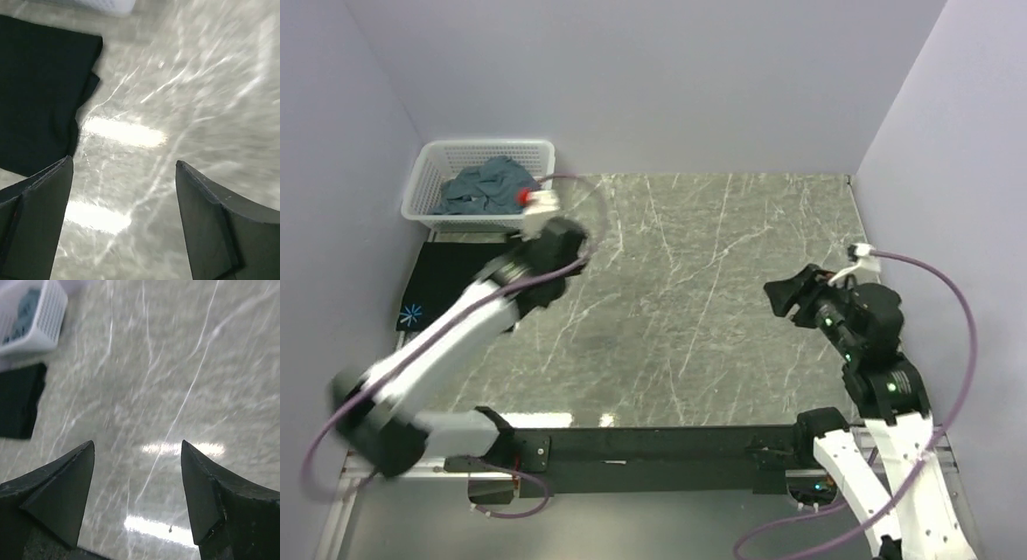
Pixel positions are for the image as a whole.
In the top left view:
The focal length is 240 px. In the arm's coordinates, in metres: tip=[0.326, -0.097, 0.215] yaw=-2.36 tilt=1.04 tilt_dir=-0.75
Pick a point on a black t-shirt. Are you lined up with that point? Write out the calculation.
Black t-shirt: pixel (14, 93)
Going straight down, the gripper lands at: (138, 170)
Gap right in the picture ≈ -0.189 m
Gap up in the picture ≈ 0.115 m
Picture right, in the arm's axes = (cos(yaw), sin(yaw)) = (cos(-2.36), sin(-2.36)) = (-0.710, -0.704)
Picture up, in the arm's axes = (-sin(yaw), cos(yaw)) = (0.704, -0.710)
Move = gap right × picture right + gap up × picture up = -0.189 × (-0.710, -0.704) + 0.115 × (0.704, -0.710) = (0.215, 0.051) m
Goal = tip + move = (0.326, -0.097) + (0.215, 0.051) = (0.541, -0.046) m
Distance to move = √(0.215² + 0.051²) = 0.221 m
Lined up (within 0.02 m)? 0.221 ≥ 0.02, so no
